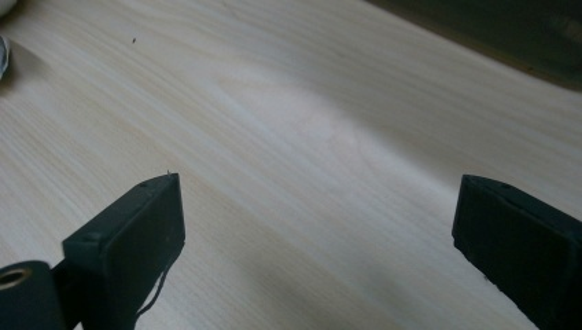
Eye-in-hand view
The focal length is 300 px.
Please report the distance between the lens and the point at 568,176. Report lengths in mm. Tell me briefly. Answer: About 138 millimetres.
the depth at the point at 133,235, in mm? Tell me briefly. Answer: Approximately 63 millimetres.
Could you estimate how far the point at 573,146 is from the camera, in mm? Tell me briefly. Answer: The camera is 145 millimetres from the point at 573,146.
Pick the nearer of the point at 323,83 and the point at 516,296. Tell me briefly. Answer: Going with the point at 516,296.
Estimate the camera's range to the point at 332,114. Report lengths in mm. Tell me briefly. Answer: The point at 332,114 sits about 163 millimetres away.
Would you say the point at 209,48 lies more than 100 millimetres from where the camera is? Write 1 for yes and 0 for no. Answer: 1
